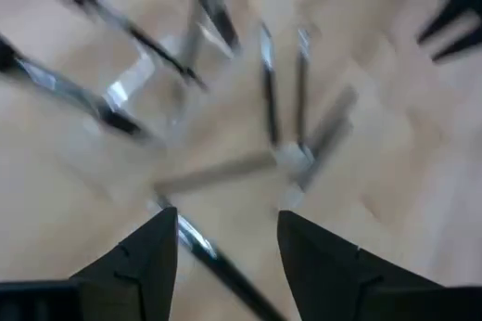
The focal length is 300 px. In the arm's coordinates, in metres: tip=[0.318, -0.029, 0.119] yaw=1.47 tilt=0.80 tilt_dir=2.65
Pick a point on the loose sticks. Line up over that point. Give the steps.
Loose sticks: at (211, 172)
Spot straight below the gripper: (160, 254)
Gap right in the image ~ 0.037 m
Gap up in the image ~ 0.064 m
Image right, in the arm's axes = (cos(yaw), sin(yaw)) = (cos(1.47), sin(1.47)) = (0.101, 0.995)
Image up, in the arm's axes = (-sin(yaw), cos(yaw)) = (-0.995, 0.101)
Move = gap right * image right + gap up * image up = 0.037 * (0.101, 0.995) + 0.064 * (-0.995, 0.101) = (-0.060, 0.043) m
Goal = tip + move = (0.318, -0.029) + (-0.060, 0.043) = (0.258, 0.014) m
Distance to move = sqrt((-0.060)**2 + 0.043**2) = 0.074 m
Lined up already (within 0.02 m)? 0.074 >= 0.02, so no
